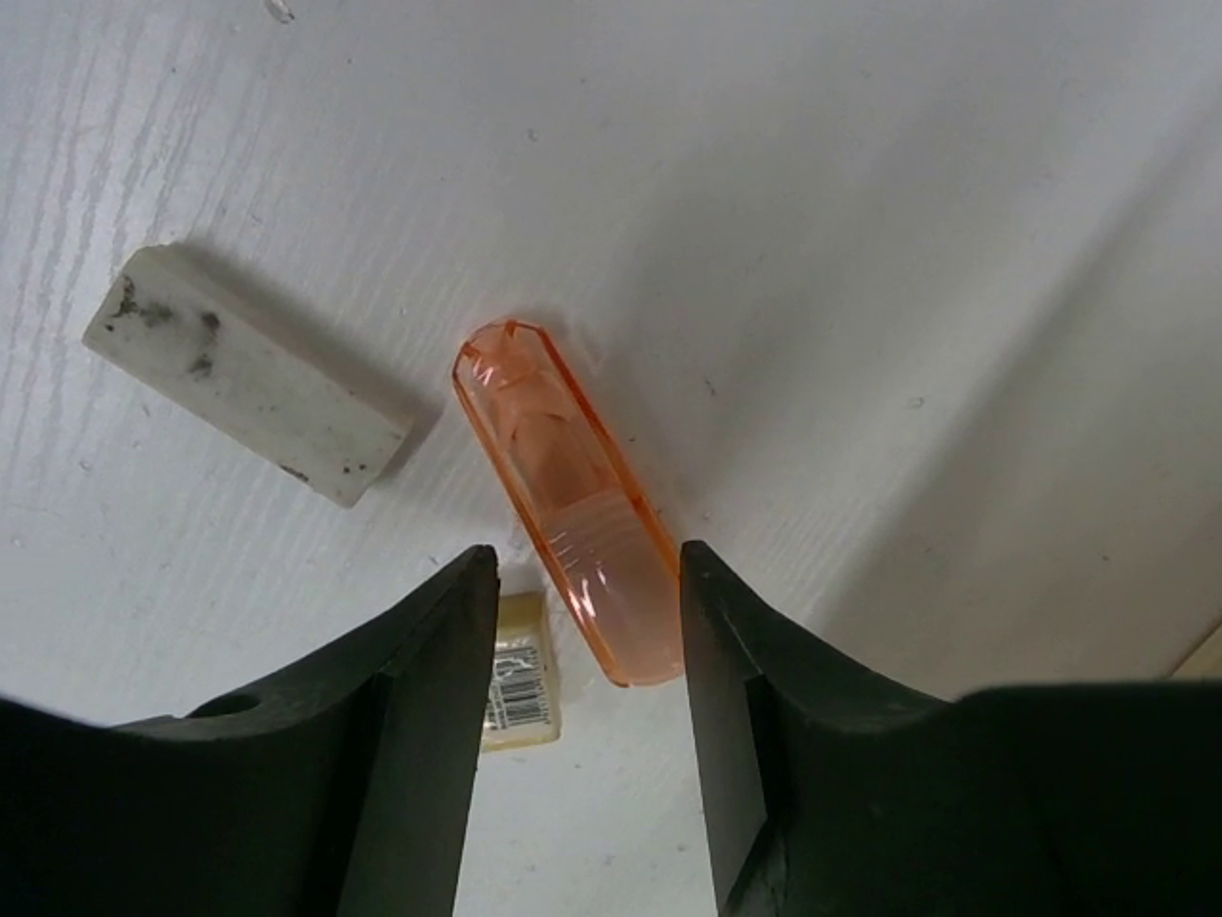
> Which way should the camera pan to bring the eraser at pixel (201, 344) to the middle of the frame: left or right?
left
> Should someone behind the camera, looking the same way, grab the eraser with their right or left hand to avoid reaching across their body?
left
